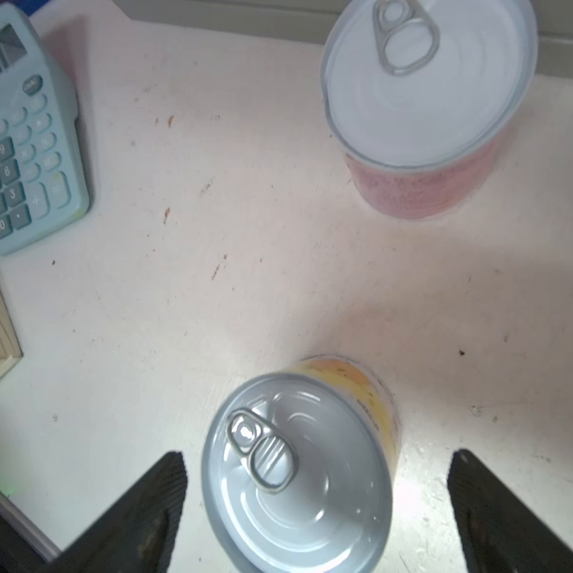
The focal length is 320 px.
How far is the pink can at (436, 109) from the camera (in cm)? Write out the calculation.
Real size ≈ 6.7 cm
Opposite edges: (325, 109), (515, 109)
Size in pixels = 515 - 325 = 190 px
Distance from the camera = focal length × real size / size in pixels = 320 × 6.7 / 190 = 11.3 cm
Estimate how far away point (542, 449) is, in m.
0.145
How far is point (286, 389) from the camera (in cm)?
12.2
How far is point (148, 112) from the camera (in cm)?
23.5
